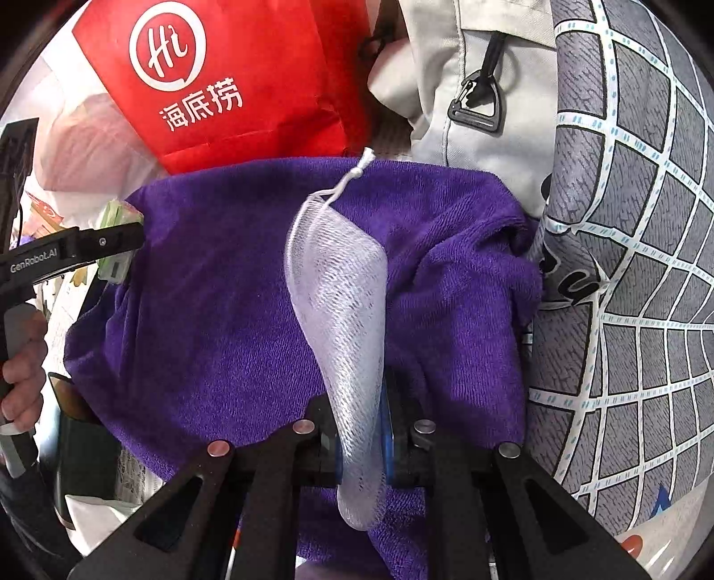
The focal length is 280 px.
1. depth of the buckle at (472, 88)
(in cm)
~11.1 centimeters.
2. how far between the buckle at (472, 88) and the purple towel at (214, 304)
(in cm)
~21.0 centimeters.
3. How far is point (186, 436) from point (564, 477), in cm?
~20.0 centimeters.
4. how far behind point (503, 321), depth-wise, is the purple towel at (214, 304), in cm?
~6.1 centimeters.
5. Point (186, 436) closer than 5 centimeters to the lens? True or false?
False.
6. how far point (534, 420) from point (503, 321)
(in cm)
~4.5 centimeters.
